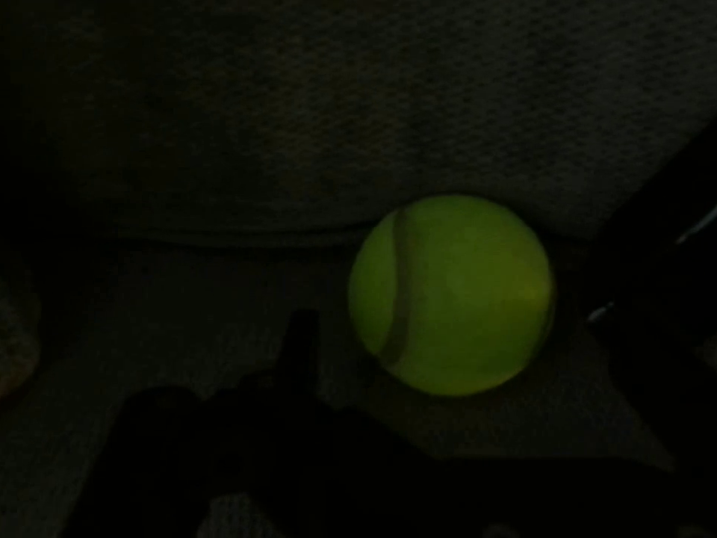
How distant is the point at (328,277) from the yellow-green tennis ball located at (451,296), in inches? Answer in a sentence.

The estimated distance from the point at (328,277) to the yellow-green tennis ball located at (451,296) is 2.6 inches.

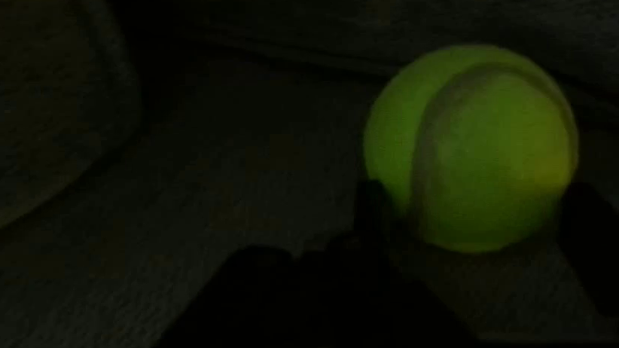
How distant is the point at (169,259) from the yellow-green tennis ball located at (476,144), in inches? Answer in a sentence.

The estimated distance from the point at (169,259) to the yellow-green tennis ball located at (476,144) is 3.8 inches.

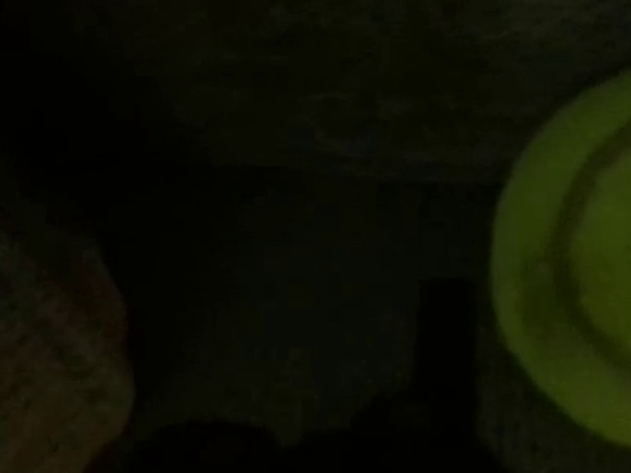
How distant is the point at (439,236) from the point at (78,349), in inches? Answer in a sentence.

The estimated distance from the point at (439,236) to the point at (78,349) is 2.9 inches.

